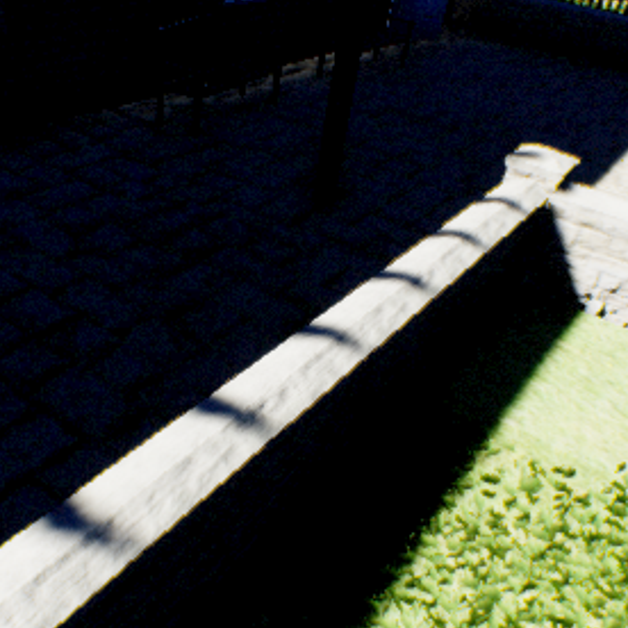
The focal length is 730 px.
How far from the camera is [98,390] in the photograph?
4228 millimetres

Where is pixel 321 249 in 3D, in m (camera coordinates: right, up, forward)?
(0.04, 0.55, 6.18)

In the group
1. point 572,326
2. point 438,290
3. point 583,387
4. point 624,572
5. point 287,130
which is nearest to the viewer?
point 624,572

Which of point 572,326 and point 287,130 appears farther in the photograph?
point 287,130

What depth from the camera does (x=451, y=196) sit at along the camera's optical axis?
760cm

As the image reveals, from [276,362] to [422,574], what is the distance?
128 centimetres

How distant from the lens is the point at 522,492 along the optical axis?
13.9 ft

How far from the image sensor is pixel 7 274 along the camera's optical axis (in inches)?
201

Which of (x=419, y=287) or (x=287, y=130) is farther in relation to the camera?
(x=287, y=130)

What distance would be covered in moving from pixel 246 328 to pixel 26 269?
171 centimetres

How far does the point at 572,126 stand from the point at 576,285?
5189 mm

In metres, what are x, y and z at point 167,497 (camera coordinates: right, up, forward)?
(-0.54, -0.66, 2.60)

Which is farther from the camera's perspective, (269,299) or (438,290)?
(269,299)

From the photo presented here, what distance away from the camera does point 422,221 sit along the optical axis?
274 inches

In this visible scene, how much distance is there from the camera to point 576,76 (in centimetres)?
1315

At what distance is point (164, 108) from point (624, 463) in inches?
256

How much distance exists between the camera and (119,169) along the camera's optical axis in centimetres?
695

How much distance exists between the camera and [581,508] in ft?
13.4

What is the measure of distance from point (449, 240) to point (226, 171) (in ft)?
10.7

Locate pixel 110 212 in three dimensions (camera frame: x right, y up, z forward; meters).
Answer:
(-1.78, 0.88, 6.16)

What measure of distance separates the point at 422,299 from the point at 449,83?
833cm

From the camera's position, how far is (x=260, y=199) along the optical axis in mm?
6854

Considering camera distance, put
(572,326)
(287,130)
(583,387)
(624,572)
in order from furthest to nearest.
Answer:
(287,130), (572,326), (583,387), (624,572)
